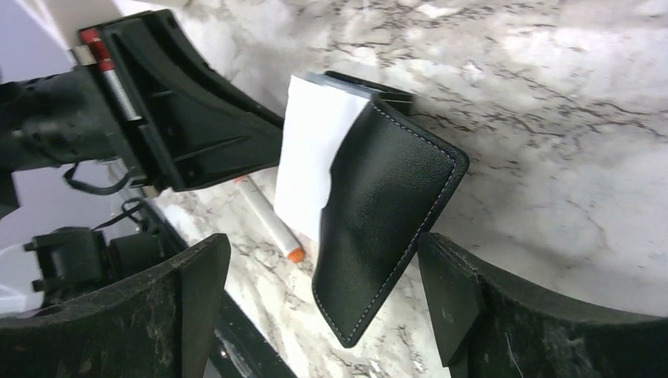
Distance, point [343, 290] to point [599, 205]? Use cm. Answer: Estimated: 11.2 centimetres.
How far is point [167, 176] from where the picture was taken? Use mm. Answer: Estimated at 226 millimetres.
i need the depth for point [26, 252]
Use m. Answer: About 0.395 metres.
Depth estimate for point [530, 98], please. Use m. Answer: Roughly 0.146 metres from the viewpoint.
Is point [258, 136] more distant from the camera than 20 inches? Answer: No.
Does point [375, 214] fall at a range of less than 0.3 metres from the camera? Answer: Yes.
